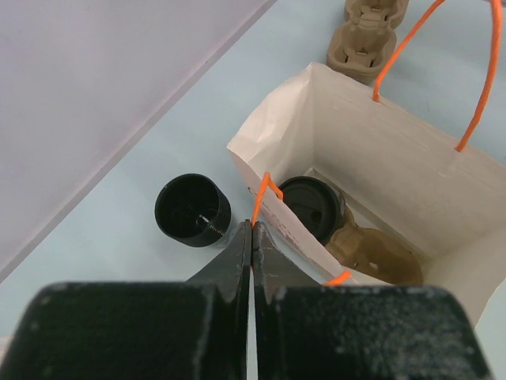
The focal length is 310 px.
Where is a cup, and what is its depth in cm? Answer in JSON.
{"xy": [192, 209], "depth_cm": 46.1}
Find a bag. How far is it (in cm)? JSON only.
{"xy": [435, 197], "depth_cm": 30.7}
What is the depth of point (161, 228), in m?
0.386
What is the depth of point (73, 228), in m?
0.582
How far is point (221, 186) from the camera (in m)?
0.549
